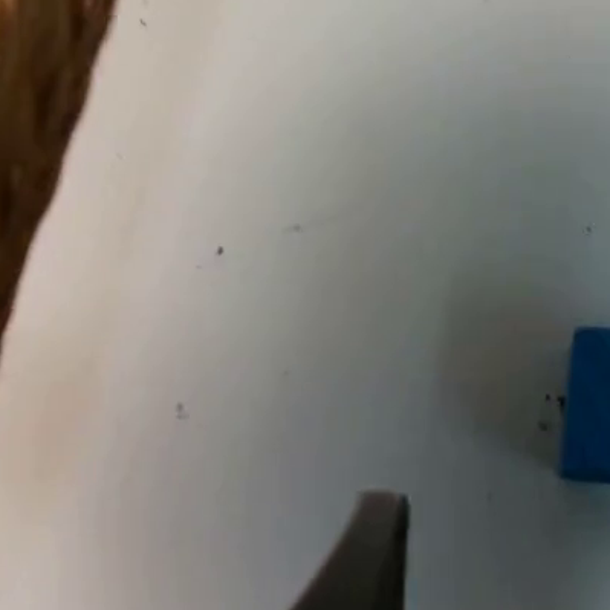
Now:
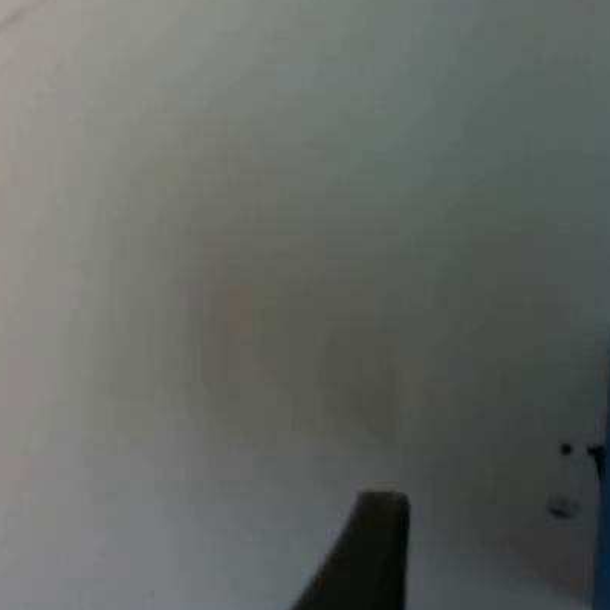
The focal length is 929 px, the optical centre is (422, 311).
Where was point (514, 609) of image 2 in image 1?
[535, 474]
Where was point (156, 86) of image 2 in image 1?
[407, 251]
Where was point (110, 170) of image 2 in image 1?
[385, 281]
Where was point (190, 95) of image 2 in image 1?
[420, 255]
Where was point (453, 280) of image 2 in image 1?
[517, 331]
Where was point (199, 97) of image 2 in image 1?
[423, 256]
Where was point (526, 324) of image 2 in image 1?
[546, 350]
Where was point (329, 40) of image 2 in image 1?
[476, 239]
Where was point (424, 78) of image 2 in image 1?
[511, 254]
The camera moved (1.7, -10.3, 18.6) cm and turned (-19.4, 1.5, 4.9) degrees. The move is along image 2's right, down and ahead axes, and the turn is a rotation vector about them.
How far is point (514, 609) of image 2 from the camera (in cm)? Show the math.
Same point in image 1: (535, 474)
Lens distortion: small
With the camera's turn undone = (535, 474) rotated by (19.4, -1.5, -4.9) degrees = (510, 148)
Shift in y = 148 - 609 = -461 px
Pixels from centre = 148 - 311 = -163 px
Depth = (focal length * move down - pixels from centre * move ahead) / shift = (929 * (-10.3) - (-163) * 18.6) / (-461) = (-9568.7 - (-3031.8)) / (-461) = -6536.9 / (-461) = 14.2 cm
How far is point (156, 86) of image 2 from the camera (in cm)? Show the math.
Same point in image 1: (407, 251)
Lens distortion: small
With the camera's turn undone = (407, 251) rotated by (19.4, -1.5, -4.9) degrees = (360, -82)
Shift in x = 360 - 156 = 204 px
Pixels from centre = 360 - 422 = -62 px
Depth = (focal length * move right - pixels from centre * move ahead) / shift = (929 * 1.7 - (-62) * 18.6) / 204 = (1579.3 - (-1153.2)) / 204 = 2732.5 / 204 = 13.4 cm
